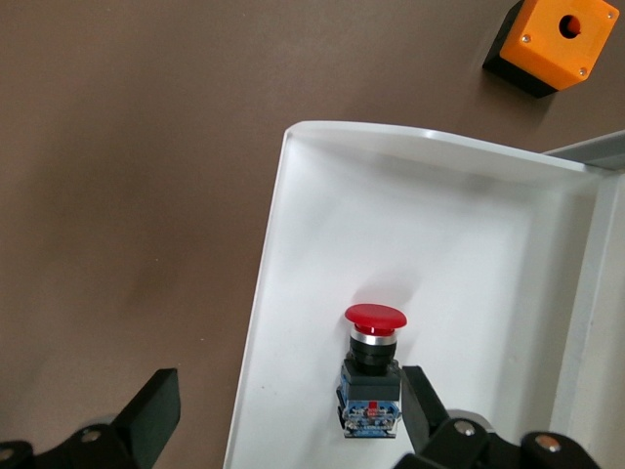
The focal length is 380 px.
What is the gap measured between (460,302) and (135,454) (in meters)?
0.216

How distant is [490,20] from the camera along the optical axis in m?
0.402

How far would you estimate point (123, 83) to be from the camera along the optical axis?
372 mm

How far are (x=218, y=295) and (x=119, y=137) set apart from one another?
0.187 meters

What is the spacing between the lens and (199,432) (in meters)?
0.404

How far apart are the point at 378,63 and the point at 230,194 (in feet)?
0.679

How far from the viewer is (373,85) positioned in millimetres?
396

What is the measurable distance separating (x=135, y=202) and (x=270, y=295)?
8.48 inches

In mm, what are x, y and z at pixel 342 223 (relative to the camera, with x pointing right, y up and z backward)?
(18, 8, -251)

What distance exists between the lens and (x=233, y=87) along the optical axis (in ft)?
1.255

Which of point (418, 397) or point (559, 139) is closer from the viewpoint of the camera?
point (418, 397)

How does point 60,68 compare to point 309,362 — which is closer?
point 309,362

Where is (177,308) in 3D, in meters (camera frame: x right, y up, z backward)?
(-0.143, -0.075, -0.392)

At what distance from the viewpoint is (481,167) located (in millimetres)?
238

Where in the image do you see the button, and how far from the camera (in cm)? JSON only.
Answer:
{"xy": [373, 375], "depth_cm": 22.9}

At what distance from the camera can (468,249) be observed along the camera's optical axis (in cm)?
26.0

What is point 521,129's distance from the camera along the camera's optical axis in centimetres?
41.4

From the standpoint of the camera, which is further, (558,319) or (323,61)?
(323,61)
